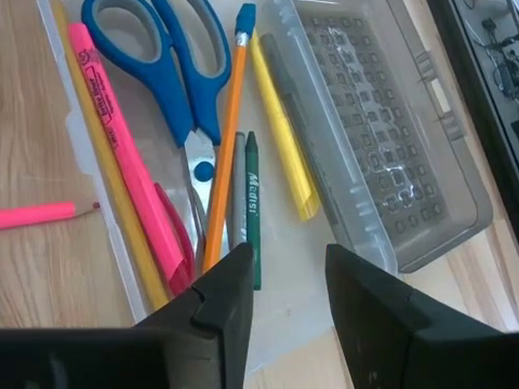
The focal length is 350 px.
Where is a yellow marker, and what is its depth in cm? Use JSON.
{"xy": [303, 189], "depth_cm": 20.4}
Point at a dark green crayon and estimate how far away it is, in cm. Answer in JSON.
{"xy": [252, 149], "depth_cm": 20.0}
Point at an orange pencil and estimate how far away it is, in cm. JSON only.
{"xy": [236, 88], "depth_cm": 19.8}
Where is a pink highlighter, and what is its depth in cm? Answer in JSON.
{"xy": [149, 206], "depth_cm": 16.2}
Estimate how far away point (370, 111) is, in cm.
27.3
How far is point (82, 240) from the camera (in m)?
0.157
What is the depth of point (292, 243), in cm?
20.4
